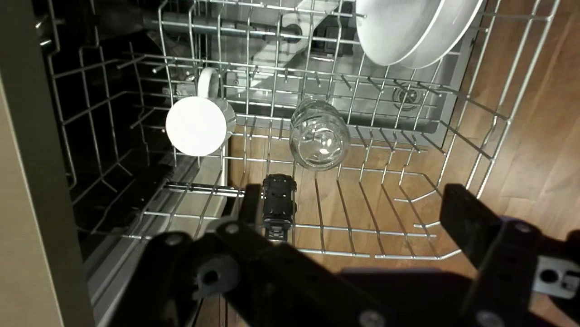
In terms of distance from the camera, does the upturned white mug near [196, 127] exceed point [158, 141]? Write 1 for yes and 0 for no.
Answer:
0
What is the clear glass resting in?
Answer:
A wire dishwasher rack.
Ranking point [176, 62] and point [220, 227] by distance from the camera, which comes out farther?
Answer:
Point [176, 62].
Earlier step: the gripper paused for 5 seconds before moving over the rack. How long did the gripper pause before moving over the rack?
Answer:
5 seconds
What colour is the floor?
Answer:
The floor is a warm brown.
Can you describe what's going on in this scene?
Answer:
A dishwasher is open with its wire rack pulled out over a wood-look floor. A few dishes sit in the rack, including a white mug, a clear glass and white dishware near the top. Black gripper parts reach in from the bottom of the view.
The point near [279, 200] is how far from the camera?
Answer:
53.2 centimeters.
